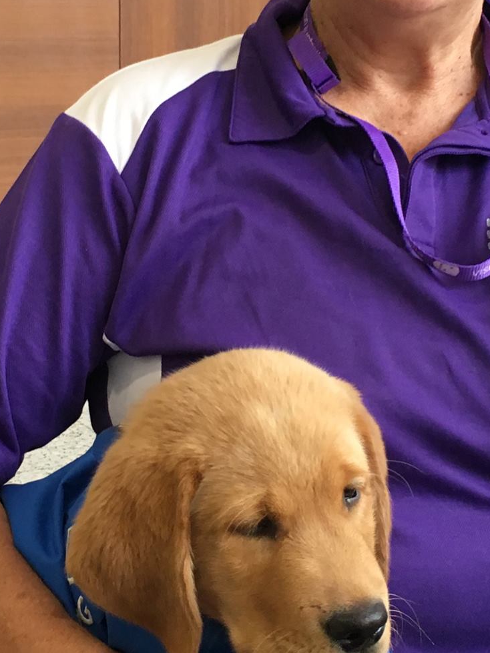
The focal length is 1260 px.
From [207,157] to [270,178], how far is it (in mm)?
72

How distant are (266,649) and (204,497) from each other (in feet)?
0.43

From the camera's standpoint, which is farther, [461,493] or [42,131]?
[42,131]

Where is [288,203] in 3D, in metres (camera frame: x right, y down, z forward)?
(0.05, -0.13, 1.33)

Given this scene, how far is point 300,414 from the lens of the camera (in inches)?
42.1

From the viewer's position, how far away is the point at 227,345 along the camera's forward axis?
1.25 m

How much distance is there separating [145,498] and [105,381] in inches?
13.7

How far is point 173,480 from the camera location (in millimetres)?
1032

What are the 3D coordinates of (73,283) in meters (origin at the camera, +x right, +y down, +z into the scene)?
(-0.17, -0.04, 1.27)

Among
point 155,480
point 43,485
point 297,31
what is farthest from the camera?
point 297,31

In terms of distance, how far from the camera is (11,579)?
3.81 ft

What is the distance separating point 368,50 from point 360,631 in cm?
73

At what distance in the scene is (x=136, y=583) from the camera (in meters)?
1.03

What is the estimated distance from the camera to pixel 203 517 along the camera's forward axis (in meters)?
1.05

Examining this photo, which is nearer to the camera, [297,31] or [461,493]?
[461,493]

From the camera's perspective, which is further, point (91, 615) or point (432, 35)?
point (432, 35)

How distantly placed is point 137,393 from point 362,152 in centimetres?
36

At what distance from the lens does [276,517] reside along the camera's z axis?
104 cm

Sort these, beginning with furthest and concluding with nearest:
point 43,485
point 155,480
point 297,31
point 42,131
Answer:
point 42,131, point 297,31, point 43,485, point 155,480

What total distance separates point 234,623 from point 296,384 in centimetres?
21

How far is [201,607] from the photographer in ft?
3.56

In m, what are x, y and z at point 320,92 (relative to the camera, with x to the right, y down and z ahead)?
(0.09, -0.27, 1.42)

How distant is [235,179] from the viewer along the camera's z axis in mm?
1340
